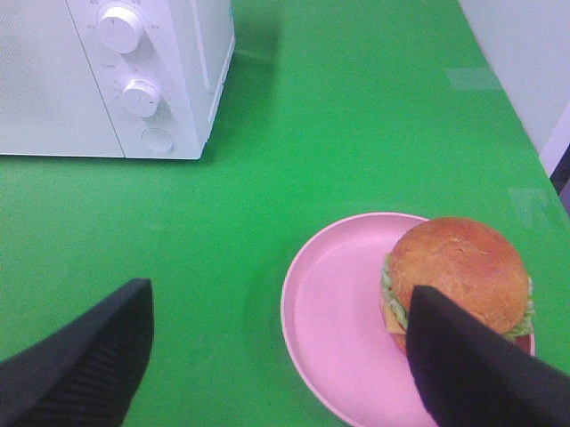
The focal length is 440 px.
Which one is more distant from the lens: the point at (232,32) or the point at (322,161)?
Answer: Looking at the point at (232,32) and the point at (322,161), the one further back is the point at (232,32).
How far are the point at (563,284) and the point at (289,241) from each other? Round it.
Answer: The distance of the point at (563,284) from the point at (289,241) is about 0.26 m.
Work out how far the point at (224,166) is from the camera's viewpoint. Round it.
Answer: From the viewpoint of this photo, the point at (224,166) is 0.54 m away.
